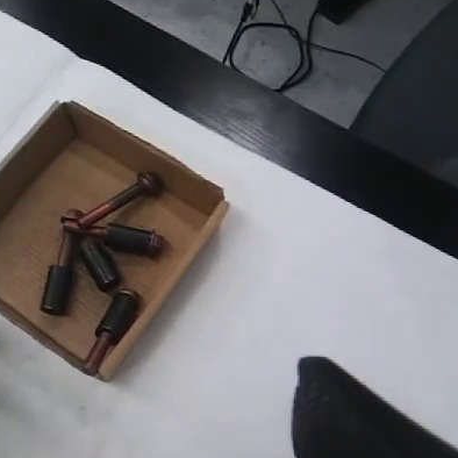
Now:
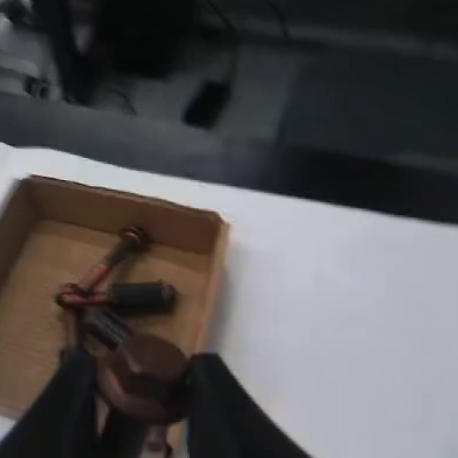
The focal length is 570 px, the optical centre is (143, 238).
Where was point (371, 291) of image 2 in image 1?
[343, 299]
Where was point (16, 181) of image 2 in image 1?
[56, 104]
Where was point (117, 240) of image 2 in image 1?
[134, 180]
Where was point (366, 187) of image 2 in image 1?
[393, 195]
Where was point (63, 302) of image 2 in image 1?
[64, 226]
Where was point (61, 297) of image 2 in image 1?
[64, 220]
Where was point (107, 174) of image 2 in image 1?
[151, 110]
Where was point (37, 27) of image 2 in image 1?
out of view
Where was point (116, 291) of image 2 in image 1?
[111, 230]
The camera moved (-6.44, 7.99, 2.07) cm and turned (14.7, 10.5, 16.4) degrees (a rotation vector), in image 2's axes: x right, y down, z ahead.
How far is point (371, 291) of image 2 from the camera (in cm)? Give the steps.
In image 1: (343, 299)
Lens distortion: small
With the camera's turn undone = (343, 299) rotated by (-14.7, -10.5, -16.4) degrees = (269, 400)
Disparity in y = 400 - 291 = 109 px
Pixels from centre = 400 - 238 = 162 px
Depth = (focal length · move down - pixels from centre · move ahead) / disparity = (570 · 7.99 - 162 · 2.07) / 109 = (4554.3 - 335.34) / 109 = 4218.96 / 109 = 38.7 cm
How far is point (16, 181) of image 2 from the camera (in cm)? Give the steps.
In image 1: (56, 104)
Lens distortion: small
With the camera's turn undone = (56, 104) rotated by (-14.7, -10.5, -16.4) degrees = (-66, 294)
Disparity in y = 294 - 181 = 113 px
Pixels from centre = 294 - 238 = 56 px
Depth = (focal length · move down - pixels from centre · move ahead) / disparity = (570 · 7.99 - 56 · 2.07) / 113 = (4554.3 - 115.92) / 113 = 4438.38 / 113 = 39.3 cm
